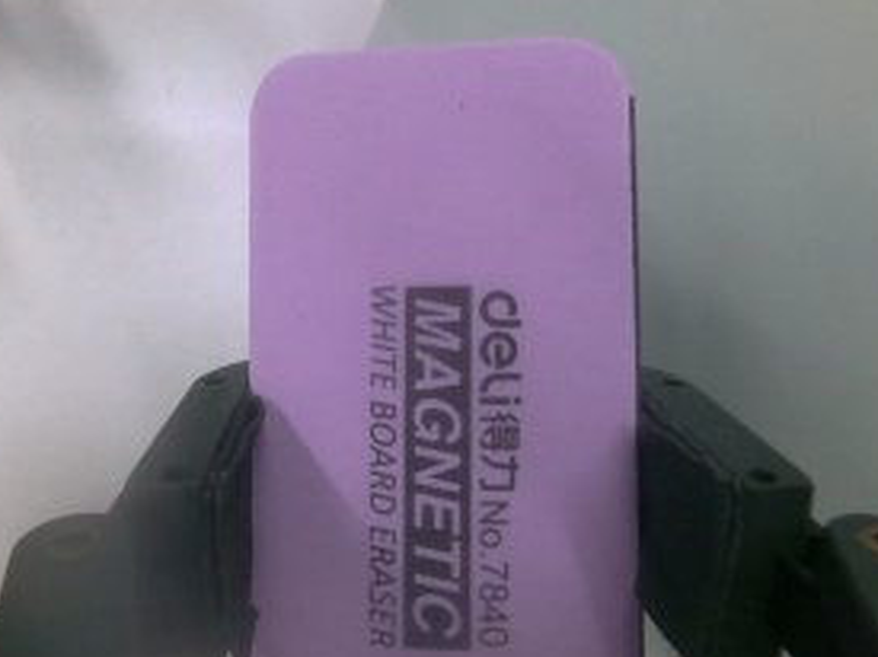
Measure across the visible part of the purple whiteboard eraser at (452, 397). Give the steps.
True size: about 4.3 cm
Opposite edges: (263, 397), (633, 397)
Size in the image = 633 - 263 = 370 px
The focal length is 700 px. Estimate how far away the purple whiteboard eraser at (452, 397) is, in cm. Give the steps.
Distance = focal length * true size / size in the image = 700 * 4.3 / 370 = 8.1 cm
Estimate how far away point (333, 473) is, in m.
0.080
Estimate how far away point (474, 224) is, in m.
0.081
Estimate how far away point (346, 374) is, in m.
0.081
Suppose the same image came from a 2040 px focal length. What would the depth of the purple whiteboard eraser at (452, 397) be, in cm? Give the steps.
Distance = focal length * true size / size in the image = 2040 * 4.3 / 370 = 23.7 cm
